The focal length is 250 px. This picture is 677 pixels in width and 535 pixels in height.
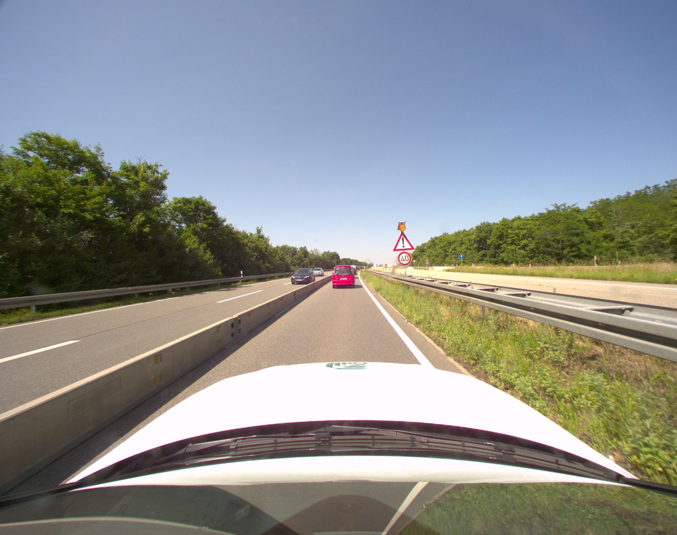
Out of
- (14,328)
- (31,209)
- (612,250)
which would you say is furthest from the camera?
(612,250)

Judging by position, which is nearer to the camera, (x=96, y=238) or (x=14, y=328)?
(x=14, y=328)

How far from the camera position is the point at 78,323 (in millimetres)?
7644

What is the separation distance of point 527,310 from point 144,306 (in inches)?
537

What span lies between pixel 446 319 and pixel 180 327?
22.4ft

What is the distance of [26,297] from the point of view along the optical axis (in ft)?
32.3

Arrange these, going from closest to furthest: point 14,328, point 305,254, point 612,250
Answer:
point 14,328 → point 612,250 → point 305,254

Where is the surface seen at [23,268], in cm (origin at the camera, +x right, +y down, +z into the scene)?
(-1288, 11, 1021)

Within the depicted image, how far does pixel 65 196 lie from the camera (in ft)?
38.9

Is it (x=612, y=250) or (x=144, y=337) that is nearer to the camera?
(x=144, y=337)

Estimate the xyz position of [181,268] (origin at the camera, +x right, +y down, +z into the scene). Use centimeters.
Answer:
(-1202, 19, 1884)

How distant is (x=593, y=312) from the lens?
105 inches

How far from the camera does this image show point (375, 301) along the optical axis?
11036 mm

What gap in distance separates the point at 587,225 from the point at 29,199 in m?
56.1

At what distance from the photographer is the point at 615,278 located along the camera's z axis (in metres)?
14.0

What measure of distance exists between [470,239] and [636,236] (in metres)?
26.3

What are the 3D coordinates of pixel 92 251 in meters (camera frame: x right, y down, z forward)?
(-12.19, -0.68, 12.31)

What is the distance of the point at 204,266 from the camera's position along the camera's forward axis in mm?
20702

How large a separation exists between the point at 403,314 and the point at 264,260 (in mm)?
32574

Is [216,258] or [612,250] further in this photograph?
[612,250]

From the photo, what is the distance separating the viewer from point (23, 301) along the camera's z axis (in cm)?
820

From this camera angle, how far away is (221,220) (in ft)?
93.4

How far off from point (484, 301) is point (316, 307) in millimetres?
6144
